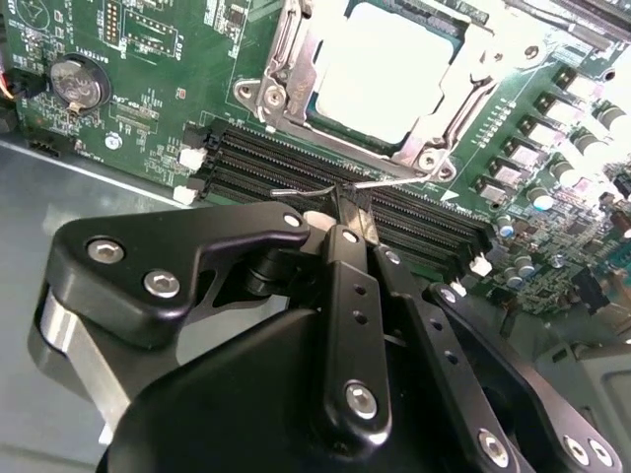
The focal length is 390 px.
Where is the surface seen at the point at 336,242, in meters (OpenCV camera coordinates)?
(0.007, 0.003, 0.116)

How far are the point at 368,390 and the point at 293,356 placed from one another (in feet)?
0.055

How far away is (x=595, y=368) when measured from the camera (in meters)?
0.175

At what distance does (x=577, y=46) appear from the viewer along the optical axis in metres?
0.138

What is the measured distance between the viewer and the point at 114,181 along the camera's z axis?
0.190 meters

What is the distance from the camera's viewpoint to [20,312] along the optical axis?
0.132 metres

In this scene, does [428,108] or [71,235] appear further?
[428,108]

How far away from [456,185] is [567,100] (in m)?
0.053

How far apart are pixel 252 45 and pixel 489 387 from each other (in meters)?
0.140

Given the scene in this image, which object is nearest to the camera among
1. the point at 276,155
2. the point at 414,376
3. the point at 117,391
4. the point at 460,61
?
the point at 117,391

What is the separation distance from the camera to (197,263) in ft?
0.274

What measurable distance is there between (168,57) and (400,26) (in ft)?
0.297

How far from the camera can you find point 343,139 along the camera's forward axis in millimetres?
167

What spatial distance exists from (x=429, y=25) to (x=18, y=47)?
0.533 feet

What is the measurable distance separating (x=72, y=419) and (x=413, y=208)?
0.157 meters

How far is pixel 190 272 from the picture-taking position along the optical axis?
0.261 feet

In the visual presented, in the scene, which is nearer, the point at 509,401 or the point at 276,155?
the point at 509,401

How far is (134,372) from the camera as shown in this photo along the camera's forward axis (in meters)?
0.066

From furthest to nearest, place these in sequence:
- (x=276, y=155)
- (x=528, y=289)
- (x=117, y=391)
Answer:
(x=528, y=289) > (x=276, y=155) > (x=117, y=391)

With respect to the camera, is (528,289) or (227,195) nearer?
(227,195)

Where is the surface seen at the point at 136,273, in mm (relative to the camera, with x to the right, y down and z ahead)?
(-33, 8, 73)

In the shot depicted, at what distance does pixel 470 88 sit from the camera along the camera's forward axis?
5.74 inches

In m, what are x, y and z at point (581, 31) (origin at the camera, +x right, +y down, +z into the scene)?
(0.093, -0.071, 0.135)
